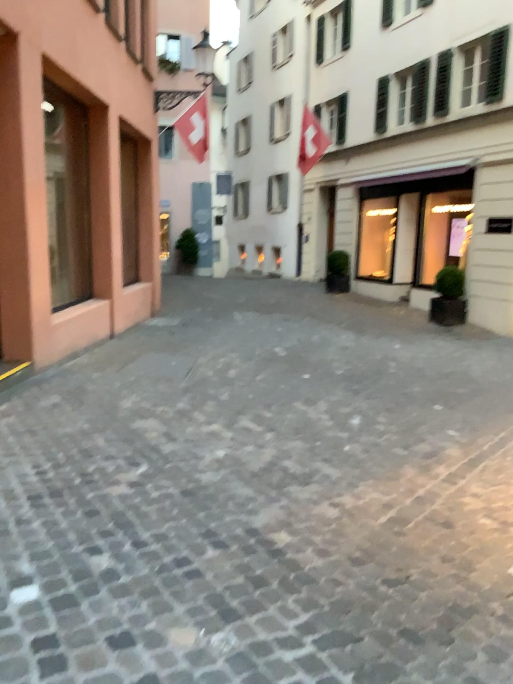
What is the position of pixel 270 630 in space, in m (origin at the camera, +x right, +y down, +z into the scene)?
(0.05, 1.03, 1.98)

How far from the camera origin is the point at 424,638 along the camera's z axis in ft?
6.64

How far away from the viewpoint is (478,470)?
410 centimetres

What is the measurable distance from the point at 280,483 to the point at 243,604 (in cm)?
133

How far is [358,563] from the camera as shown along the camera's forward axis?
2.56 m

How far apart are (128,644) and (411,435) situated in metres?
3.50

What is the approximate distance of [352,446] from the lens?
14.5 feet

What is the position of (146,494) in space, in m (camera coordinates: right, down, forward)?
(-0.57, 0.85, 3.01)

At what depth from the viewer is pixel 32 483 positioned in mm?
3018

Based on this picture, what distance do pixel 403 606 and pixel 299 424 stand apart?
2.62 m

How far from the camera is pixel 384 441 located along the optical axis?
463 cm

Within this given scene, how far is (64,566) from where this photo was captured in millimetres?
2250

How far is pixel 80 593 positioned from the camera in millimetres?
2080

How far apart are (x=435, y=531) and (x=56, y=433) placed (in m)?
2.49

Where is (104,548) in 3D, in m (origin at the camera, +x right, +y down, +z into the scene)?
(-0.64, 0.91, 2.42)

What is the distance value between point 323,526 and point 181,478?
34.5 inches

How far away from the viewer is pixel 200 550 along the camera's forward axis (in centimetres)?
249
